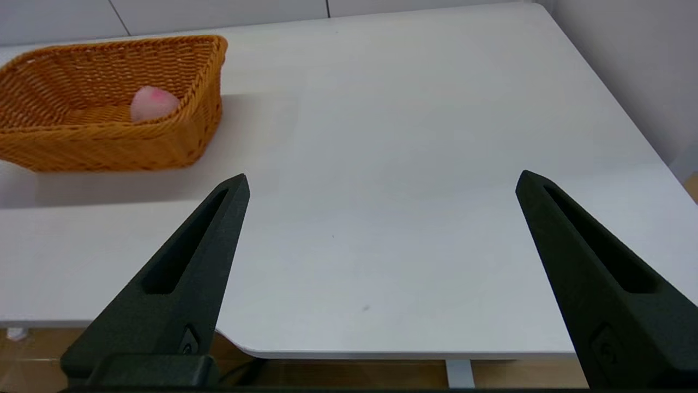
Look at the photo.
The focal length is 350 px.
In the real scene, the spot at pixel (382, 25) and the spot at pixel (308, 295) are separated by 49.4 centimetres, point to point.
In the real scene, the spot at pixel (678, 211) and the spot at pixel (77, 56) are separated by 69.0 centimetres, point to point.
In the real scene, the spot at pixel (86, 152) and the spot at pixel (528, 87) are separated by 51.9 centimetres, point to point.
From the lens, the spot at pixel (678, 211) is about 30.1 centimetres away.
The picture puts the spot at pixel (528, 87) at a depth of 44.1 centimetres.
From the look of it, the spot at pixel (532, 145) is 37.2 centimetres from the camera.
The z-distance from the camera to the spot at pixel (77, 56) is 46.0 centimetres.
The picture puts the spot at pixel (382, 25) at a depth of 59.8 centimetres.
